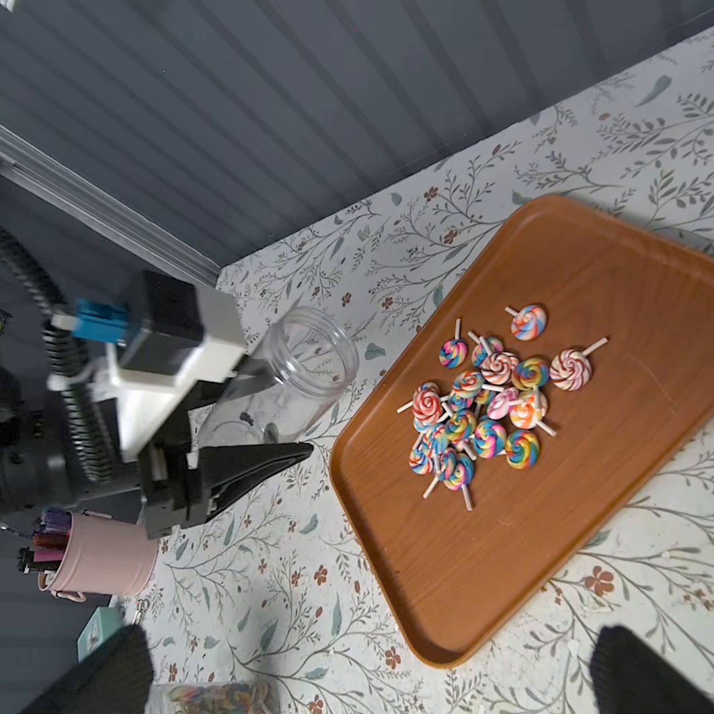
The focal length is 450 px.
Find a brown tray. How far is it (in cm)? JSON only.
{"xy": [687, 314], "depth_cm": 28.0}
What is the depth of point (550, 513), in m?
0.30
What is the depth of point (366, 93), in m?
0.47
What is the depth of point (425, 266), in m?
0.47
